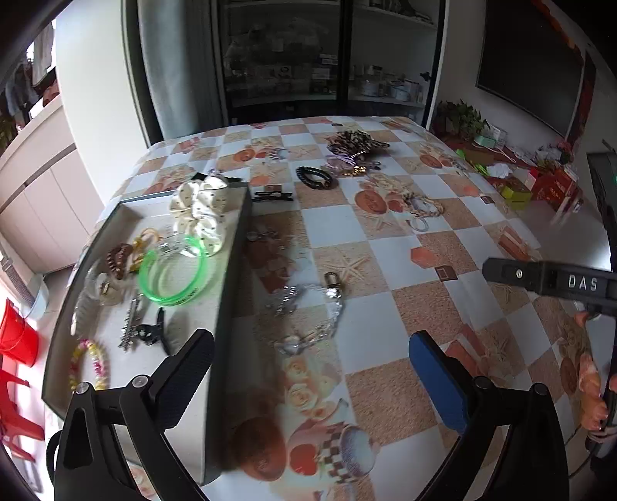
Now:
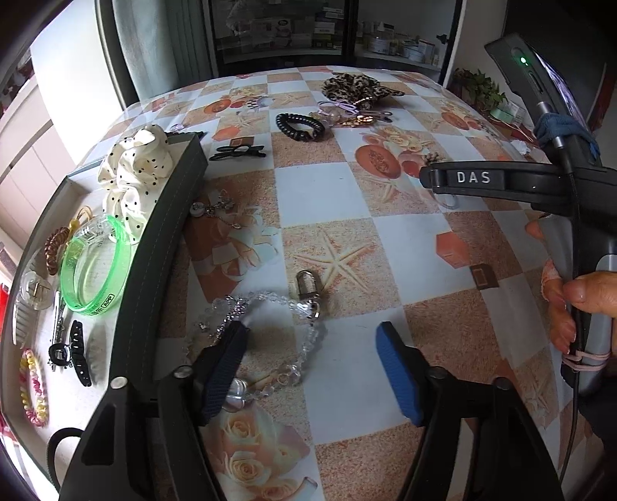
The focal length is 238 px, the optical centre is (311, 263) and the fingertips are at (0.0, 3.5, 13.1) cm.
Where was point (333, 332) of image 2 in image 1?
[349, 306]
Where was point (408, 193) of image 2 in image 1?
[392, 223]
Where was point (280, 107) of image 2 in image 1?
[296, 159]
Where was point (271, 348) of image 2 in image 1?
[313, 316]
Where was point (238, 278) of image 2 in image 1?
[287, 278]
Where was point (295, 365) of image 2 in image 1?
[328, 326]
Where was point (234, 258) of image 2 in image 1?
[283, 266]
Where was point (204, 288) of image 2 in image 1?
[265, 285]
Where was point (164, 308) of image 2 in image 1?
[236, 298]
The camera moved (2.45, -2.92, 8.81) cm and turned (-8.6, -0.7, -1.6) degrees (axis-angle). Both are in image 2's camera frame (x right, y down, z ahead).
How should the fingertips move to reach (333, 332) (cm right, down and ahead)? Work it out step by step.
Same point in image 1: (349, 306)
Lens distortion: small
Without the rotation = (349, 306) rotated by (8.6, 0.7, 1.6) degrees = (351, 271)
Parallax in y = 271 - 332 = -61 px
Pixels from centre = 271 - 263 = 8 px
Depth = (focal length * move down - pixels from centre * move ahead) / parallax = (238 * (-2.92) - 8 * 8.81) / (-61) = (-694.96 - 70.48) / (-61) = -765.44 / (-61) = 12.5 cm
Right of the camera ≈ 1.2 cm
Down from the camera ≈ 3.8 cm
From the fingertips = (right, down, depth) - fingertips = (1.2, 3.8, 12.5) - (0.0, 3.5, 13.1) = (1.2, 0.3, -0.6) cm
Between the fingers? yes
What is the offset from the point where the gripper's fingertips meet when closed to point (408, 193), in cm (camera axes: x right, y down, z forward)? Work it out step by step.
Same point in image 1: (392, 223)
Lens distortion: small
Without the rotation = (392, 223) rotated by (8.6, 0.7, 1.6) degrees = (400, 187)
Parallax in x = 400 - 408 = -8 px, too small to triangulate
Estimated depth ≈ 17.7 cm
Right of the camera ≈ 8.0 cm
Down from the camera ≈ -5.7 cm
From the fingertips = (right, down, depth) - fingertips = (8.0, -5.7, 17.7) - (0.0, 3.5, 13.1) = (8.0, -9.2, 4.6) cm
Between the fingers? no
